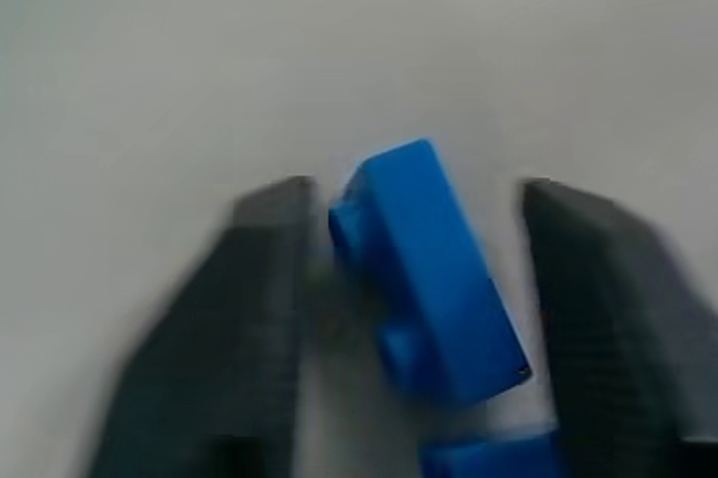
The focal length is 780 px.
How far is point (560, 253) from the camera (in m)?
0.082
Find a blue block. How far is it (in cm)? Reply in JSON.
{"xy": [449, 348], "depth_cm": 8.8}
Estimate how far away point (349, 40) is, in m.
0.119
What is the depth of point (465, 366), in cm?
8.7
